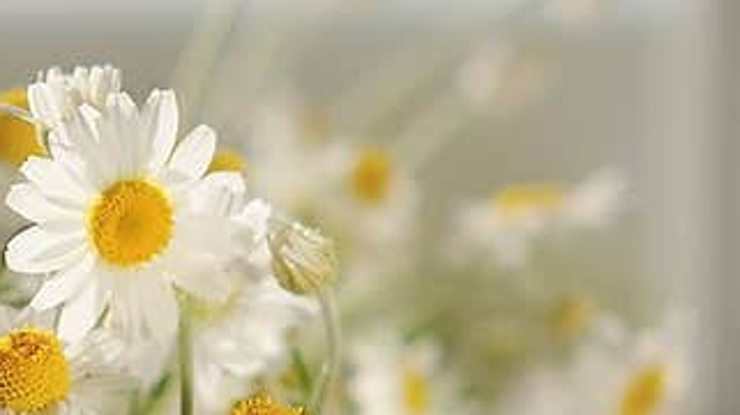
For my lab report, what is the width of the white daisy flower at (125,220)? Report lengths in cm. 3.5
